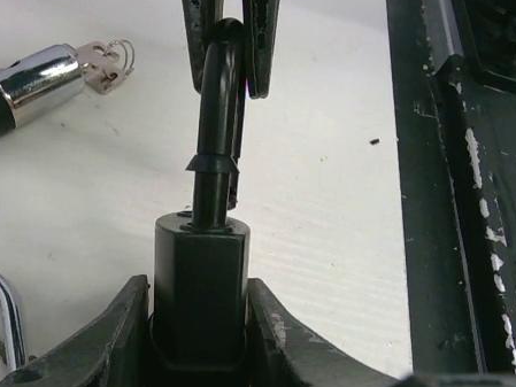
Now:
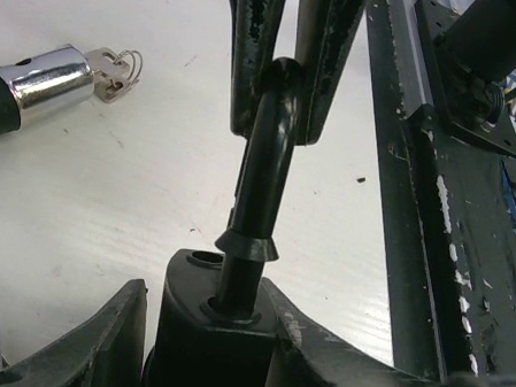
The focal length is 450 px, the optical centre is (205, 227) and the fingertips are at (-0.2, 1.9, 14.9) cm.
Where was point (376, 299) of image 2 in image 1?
[390, 262]
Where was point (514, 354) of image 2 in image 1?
out of view
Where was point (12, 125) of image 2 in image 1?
[7, 125]
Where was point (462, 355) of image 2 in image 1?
[495, 316]
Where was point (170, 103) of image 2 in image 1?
[166, 88]
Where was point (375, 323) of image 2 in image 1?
[388, 287]
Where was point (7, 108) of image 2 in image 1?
out of view
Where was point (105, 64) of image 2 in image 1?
[95, 57]
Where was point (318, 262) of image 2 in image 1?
[324, 228]
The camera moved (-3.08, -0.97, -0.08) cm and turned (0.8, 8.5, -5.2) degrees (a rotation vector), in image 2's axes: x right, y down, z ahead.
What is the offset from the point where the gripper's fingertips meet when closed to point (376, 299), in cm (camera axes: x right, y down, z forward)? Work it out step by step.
Match in image 1: (390, 262)
Lens distortion: small
Corrected for the turn = (390, 262) rotated by (-0.8, -8.5, 5.2) degrees = (312, 279)
Shift in x = 312 - 376 = -64 px
Pixels from centre = 312 - 205 = 107 px
Depth = (focal length · move right - pixels from centre · move ahead) / shift = (450 · (-3.08) - 107 · (-0.08)) / (-64) = (-1386 - (-8.56)) / (-64) = -1377.44 / (-64) = 21.5 cm
Right of the camera = (x - centre x) · depth / focal length = (376 - 205) · 21.5 / 450 = 8.2 cm
Down from the camera = (y - centre y) · depth / focal length = (299 - 227) · 21.5 / 450 = 3.4 cm
From the fingertips = (right, down, depth) - fingertips = (8.2, 3.4, 21.5) - (-0.2, 1.9, 14.9) = (8.4, 1.5, 6.6) cm
Would the fingertips close on that exact spot? no
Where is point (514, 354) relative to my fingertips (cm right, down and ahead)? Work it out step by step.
Match in image 1: out of view, so can't triangulate
Estimated depth ≈ 23.1 cm
Right of the camera ≈ 16.1 cm
Down from the camera ≈ 6.6 cm
From the fingertips = (right, down, depth) - fingertips = (16.1, 6.6, 23.1) - (-0.2, 1.9, 14.9) = (16.3, 4.7, 8.2) cm
Would the fingertips close on that exact spot? no
